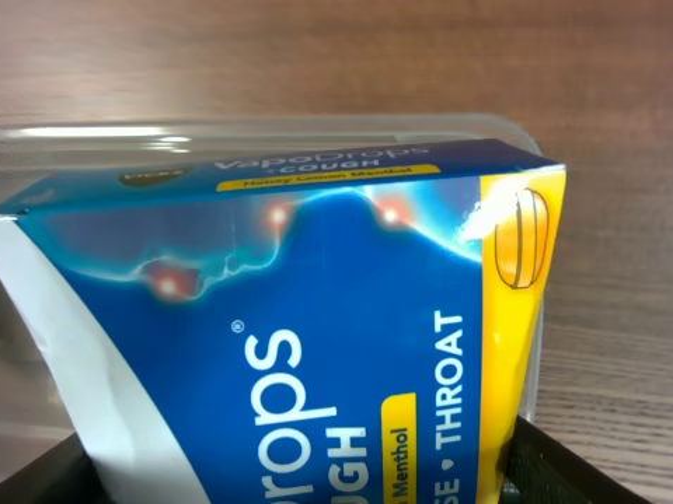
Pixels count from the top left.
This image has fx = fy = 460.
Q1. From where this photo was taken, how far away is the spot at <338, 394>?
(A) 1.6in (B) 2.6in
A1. (B)

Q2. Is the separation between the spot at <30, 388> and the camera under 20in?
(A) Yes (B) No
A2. (A)

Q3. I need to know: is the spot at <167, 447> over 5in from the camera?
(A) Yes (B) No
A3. (B)

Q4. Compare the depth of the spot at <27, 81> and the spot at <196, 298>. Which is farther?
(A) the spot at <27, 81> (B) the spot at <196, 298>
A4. (A)

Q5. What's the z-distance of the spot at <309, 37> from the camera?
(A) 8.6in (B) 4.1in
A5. (A)

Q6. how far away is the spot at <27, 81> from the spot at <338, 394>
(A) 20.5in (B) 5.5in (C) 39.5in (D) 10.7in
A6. (D)

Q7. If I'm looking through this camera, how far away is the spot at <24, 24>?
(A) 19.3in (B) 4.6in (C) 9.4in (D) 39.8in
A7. (C)

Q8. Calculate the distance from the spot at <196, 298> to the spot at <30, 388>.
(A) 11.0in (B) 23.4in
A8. (A)

